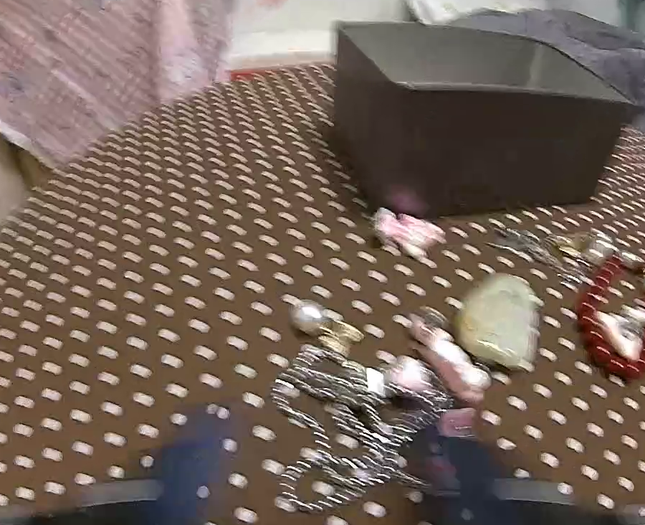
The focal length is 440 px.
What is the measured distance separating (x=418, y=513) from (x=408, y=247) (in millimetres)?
108

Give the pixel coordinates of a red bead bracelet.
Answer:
[616, 316]

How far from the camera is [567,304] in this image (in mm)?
168

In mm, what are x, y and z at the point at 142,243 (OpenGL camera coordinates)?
(-79, 9, -185)

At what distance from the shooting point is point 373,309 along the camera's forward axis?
0.536 feet

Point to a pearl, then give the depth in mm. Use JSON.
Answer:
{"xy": [308, 316], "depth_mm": 154}

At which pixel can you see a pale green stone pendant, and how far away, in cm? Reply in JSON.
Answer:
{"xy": [499, 316], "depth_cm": 15.4}

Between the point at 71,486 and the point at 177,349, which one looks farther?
the point at 177,349

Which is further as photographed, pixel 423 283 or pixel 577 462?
pixel 423 283

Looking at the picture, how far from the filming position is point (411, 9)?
143.3 centimetres

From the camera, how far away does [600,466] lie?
0.12 metres

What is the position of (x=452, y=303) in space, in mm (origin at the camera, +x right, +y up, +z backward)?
(51, -16, -168)

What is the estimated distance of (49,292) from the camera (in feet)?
0.53

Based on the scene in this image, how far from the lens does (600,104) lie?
0.17 meters

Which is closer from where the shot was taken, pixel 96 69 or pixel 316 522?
pixel 316 522

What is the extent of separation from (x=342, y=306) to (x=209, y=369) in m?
0.05

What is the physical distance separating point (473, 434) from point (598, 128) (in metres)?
0.16

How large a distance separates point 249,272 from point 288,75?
0.703ft

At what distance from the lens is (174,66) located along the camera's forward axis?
76.8 cm

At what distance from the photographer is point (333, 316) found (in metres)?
0.16
